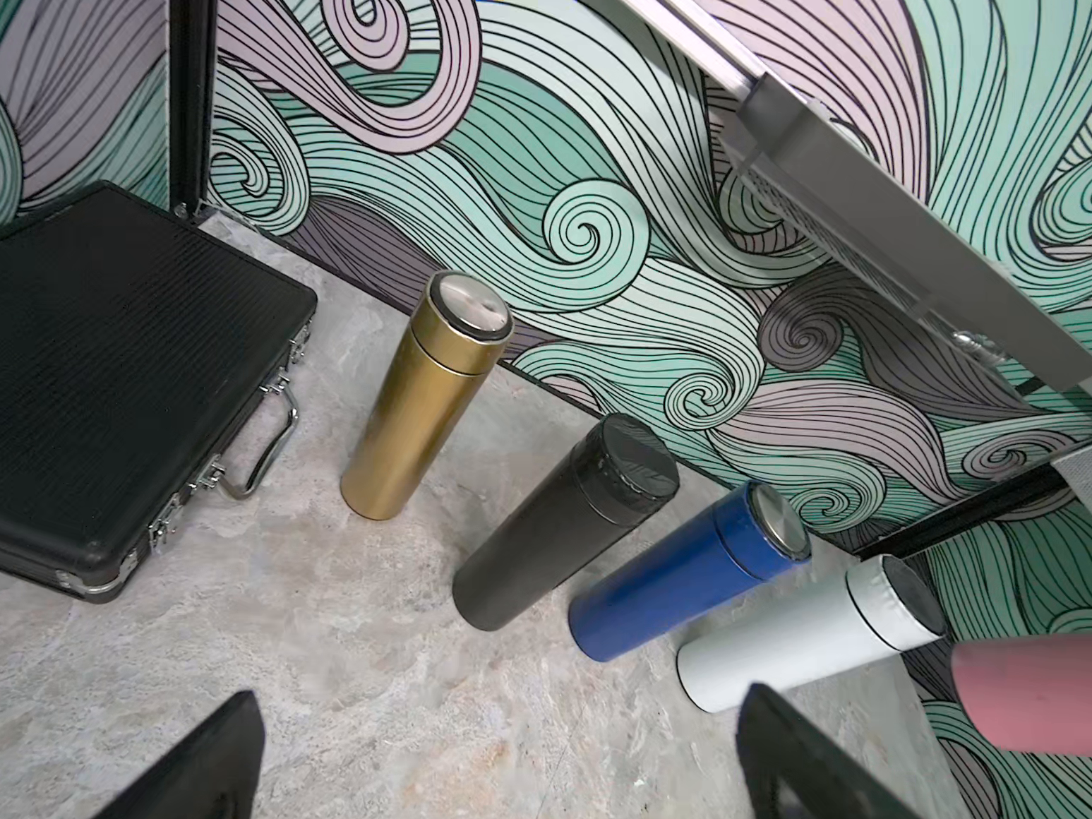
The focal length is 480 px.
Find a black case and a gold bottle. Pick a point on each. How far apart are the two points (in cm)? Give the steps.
Black case: pixel (51, 375), depth ≈ 31.1 cm
Gold bottle: pixel (460, 327), depth ≈ 28.8 cm
Difference across the image ≈ 27.2 cm
Depth difference = 31.1 - 28.8 = 2.3 cm
Total distance = sqrt(difference across the image^2 + depth difference^2) = sqrt(27.2^2 + 2.3^2) = 27.3 cm
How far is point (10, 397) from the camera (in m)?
0.29
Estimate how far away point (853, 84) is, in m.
0.45
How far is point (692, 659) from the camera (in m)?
0.49
